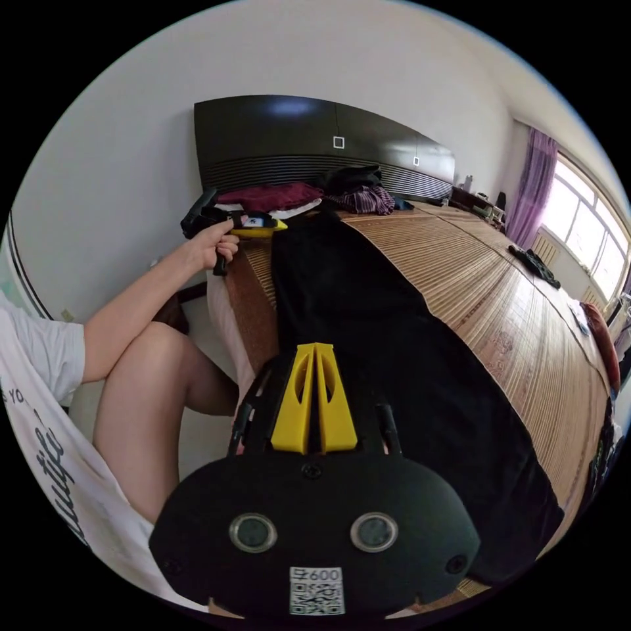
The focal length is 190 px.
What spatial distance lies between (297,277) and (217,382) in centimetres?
36.1

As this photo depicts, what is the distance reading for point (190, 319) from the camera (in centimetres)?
122.0

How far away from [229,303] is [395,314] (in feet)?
1.16

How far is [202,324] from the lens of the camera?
3.944 ft

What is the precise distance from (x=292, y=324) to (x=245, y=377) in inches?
4.78

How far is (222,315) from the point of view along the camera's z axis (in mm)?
406

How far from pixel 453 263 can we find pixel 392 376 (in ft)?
1.85

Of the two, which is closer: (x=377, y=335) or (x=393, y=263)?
(x=377, y=335)

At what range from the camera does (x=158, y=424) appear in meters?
0.24

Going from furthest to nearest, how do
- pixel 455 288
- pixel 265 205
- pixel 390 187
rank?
pixel 390 187 → pixel 265 205 → pixel 455 288

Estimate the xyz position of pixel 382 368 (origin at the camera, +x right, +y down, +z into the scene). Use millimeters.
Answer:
(113, 72, 282)

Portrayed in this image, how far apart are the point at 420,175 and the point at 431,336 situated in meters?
1.95

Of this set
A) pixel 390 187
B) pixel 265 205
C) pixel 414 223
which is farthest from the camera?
pixel 390 187

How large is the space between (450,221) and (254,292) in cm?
133.7

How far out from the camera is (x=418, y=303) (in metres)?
0.36

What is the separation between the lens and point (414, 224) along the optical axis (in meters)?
0.76

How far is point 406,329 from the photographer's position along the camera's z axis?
12.97 inches

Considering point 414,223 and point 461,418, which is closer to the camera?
point 461,418

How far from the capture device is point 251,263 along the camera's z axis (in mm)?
472

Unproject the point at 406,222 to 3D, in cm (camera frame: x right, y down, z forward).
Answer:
(46.2, -49.2, 75.8)

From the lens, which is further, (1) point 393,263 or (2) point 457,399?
(1) point 393,263

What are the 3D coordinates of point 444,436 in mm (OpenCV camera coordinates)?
(197, 166, 204)

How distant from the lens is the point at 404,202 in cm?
95.2
